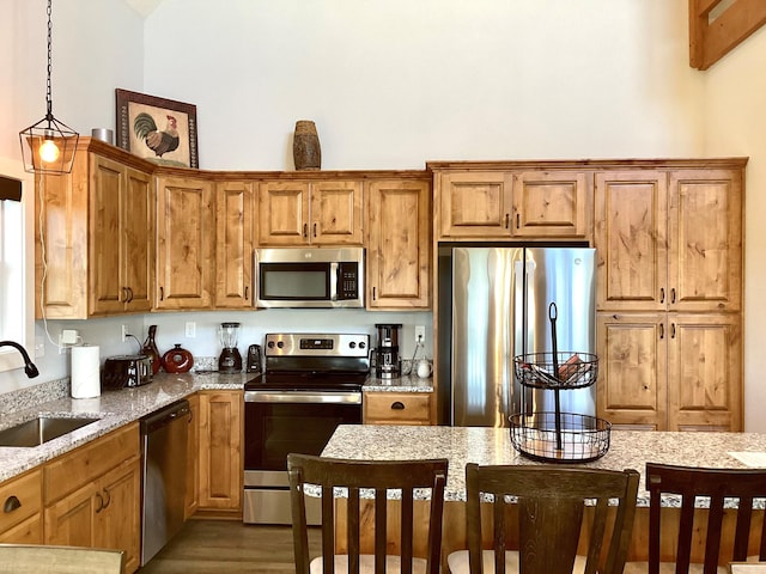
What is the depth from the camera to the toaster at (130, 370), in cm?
342.0
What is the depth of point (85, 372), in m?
3.127
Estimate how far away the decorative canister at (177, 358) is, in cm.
407.4
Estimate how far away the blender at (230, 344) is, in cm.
410.9
